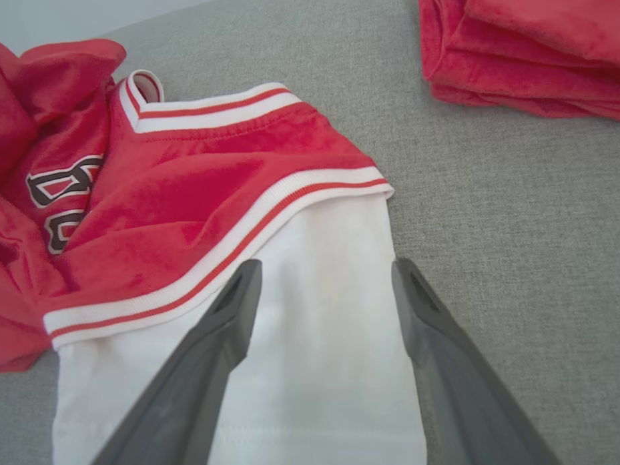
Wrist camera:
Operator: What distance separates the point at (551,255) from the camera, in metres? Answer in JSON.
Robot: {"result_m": 0.124}
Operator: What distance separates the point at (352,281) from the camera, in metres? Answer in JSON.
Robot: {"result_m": 0.128}
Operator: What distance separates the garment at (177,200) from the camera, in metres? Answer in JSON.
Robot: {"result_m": 0.152}
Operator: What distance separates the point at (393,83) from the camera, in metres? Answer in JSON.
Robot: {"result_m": 0.184}
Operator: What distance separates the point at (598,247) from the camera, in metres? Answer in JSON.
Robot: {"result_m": 0.120}
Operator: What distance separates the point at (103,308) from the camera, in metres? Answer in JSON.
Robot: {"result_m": 0.134}
